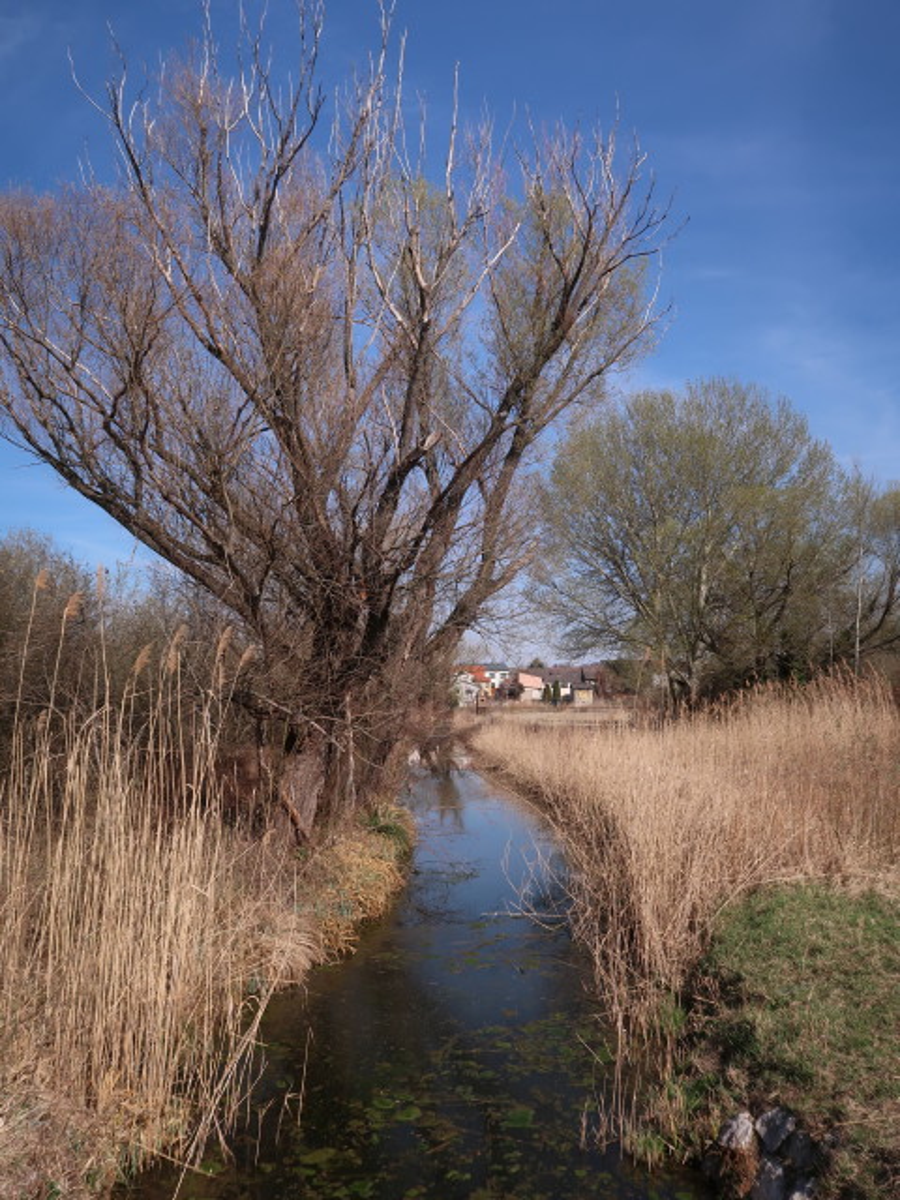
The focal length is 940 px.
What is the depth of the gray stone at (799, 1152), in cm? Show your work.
Edge pixels: (788, 1138), (813, 1170)
Actual size ≈ 15.9 cm
Size in pixels = sqrt((813 - 788)^2 + (1170 - 1138)^2) = 41 px
Depth = focal length * actual size / size in pixels = 940 * 15.9 / 41 = 364.5 cm
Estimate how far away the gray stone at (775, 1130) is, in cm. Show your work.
Edge pixels: (792, 1116), (763, 1149)
Actual size ≈ 18.4 cm
Size in pixels = sqrt((792 - 763)^2 + (1149 - 1116)^2) = 44 px
Depth = focal length * actual size / size in pixels = 940 * 18.4 / 44 = 393.1 cm
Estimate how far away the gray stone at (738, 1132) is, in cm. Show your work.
Edge pixels: (743, 1111), (742, 1152)
Actual size ≈ 17.8 cm
Size in pixels = sqrt((743 - 742)^2 + (1152 - 1111)^2) = 41 px
Depth = focal length * actual size / size in pixels = 940 * 17.8 / 41 = 408.1 cm
